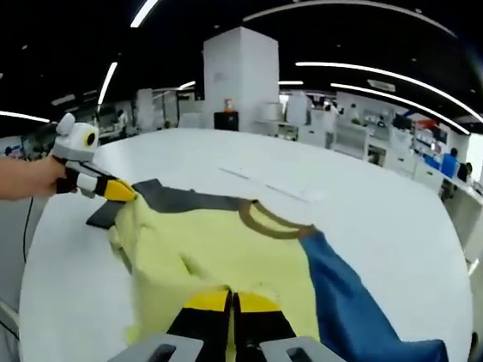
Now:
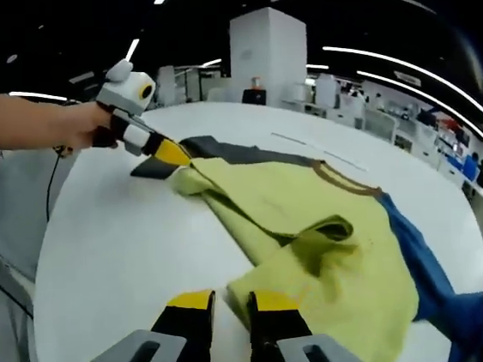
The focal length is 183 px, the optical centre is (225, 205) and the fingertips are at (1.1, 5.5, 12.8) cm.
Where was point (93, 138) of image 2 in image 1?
[56, 186]
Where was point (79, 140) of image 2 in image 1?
[44, 190]
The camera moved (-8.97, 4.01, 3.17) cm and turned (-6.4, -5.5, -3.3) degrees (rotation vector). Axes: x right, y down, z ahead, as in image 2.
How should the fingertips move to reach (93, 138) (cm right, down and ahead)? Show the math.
Same point in image 1: (56, 186)
Lens distortion: too large to triangulate
Estimated depth: about 19.6 cm
Right of the camera: about -18.8 cm
Down from the camera: about -9.5 cm
From the fingertips = (right, down, depth) - fingertips = (-18.8, -9.5, 19.6) - (1.1, 5.5, 12.8) = (-19.9, -15.0, 6.8) cm
Between the fingers? no
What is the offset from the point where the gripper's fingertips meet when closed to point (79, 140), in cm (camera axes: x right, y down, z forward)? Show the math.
Same point in image 1: (44, 190)
Lens distortion: too large to triangulate
Estimated depth: about 17.5 cm
Right of the camera: about -19.7 cm
Down from the camera: about -8.8 cm
From the fingertips = (right, down, depth) - fingertips = (-19.7, -8.8, 17.5) - (1.1, 5.5, 12.8) = (-20.8, -14.3, 4.7) cm
Between the fingers? no
